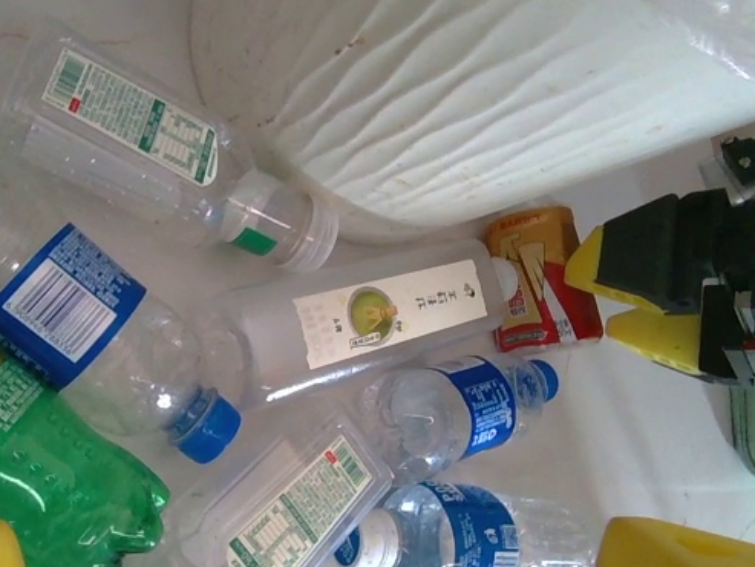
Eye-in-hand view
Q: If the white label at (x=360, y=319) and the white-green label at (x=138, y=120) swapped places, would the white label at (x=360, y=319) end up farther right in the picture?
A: No.
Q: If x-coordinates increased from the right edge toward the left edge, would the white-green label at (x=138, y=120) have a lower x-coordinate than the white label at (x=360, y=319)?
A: No.
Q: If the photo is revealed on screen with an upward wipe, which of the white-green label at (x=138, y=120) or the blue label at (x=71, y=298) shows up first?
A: The blue label.
